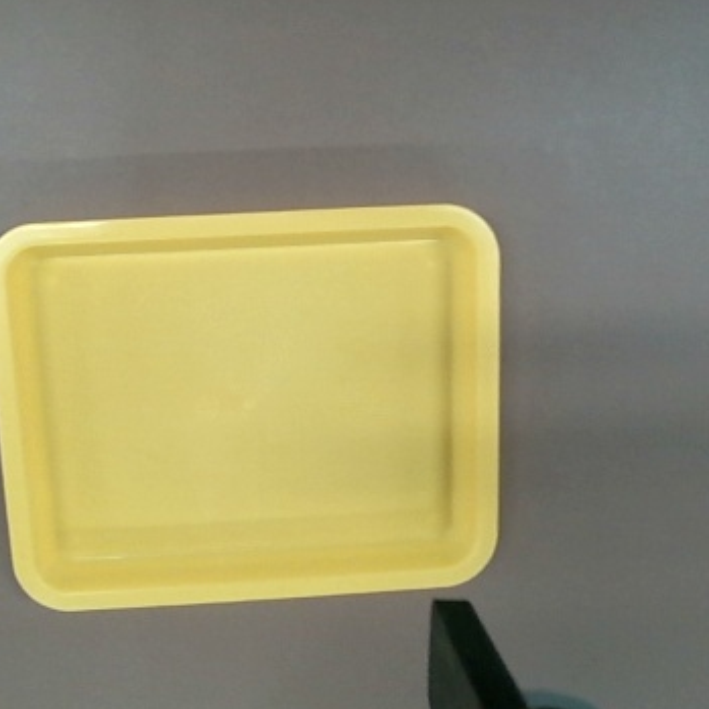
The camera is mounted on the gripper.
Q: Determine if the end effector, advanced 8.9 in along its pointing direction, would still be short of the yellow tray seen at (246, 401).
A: Yes
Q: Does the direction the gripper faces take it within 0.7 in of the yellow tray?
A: No
